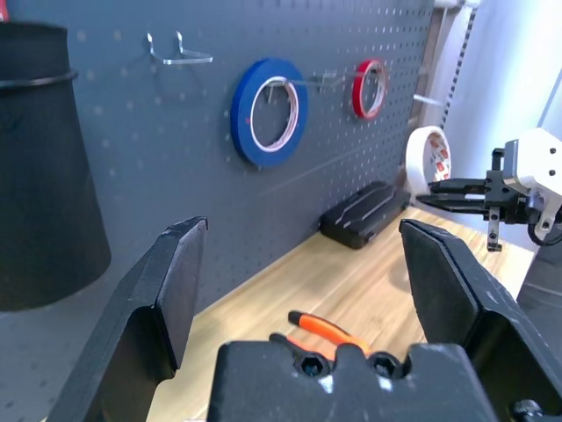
Where along the depth axis is point (414, 227), counting from the camera in cm? A rough figure will do. Tell me briefly.
The range from the camera to point (414, 227) is 11 centimetres.

I want to know how far point (303, 65) is from the camera. (Unit: cm) A rough figure will do. Tell me briefly.
The range from the camera to point (303, 65) is 41 centimetres.

Where along the depth axis is point (393, 279), counting from the camera in cm? A rough figure will do. Tell me briefly.
From the lens, point (393, 279) is about 49 centimetres away.

the camera and point (101, 152) more than 20 centimetres apart? Answer yes or no.
yes

depth of point (344, 241)
(Unit: cm) A rough figure will do. Tell me briefly.
The distance between the lens and point (344, 241) is 55 centimetres.

depth of point (126, 91)
(Unit: cm) A rough figure will do. Tell me briefly.
The z-distance from the camera to point (126, 91) is 26 centimetres.

How much distance separates the camera from point (384, 86) in cm? A rough figure will do. Tell me briefly.
The camera sees point (384, 86) at a depth of 56 centimetres.

